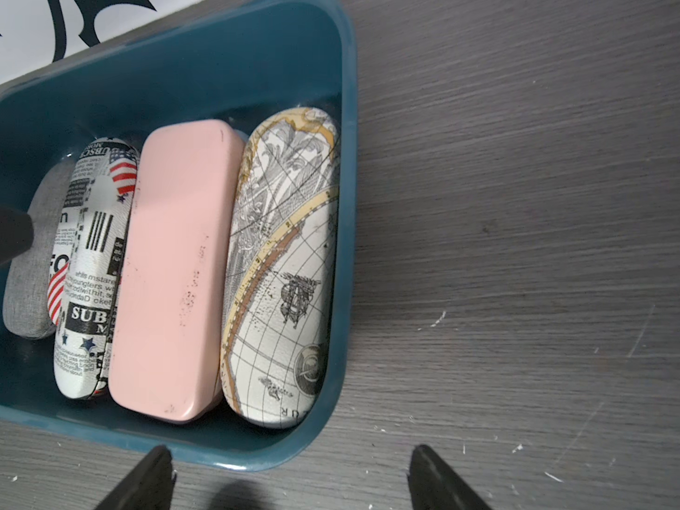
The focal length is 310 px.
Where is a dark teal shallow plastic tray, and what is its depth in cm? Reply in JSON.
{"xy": [267, 56], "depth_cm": 21.4}
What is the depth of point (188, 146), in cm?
18.6
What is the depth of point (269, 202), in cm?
16.2
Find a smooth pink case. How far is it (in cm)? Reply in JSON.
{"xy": [168, 326], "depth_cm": 17.4}
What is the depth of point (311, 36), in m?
0.191
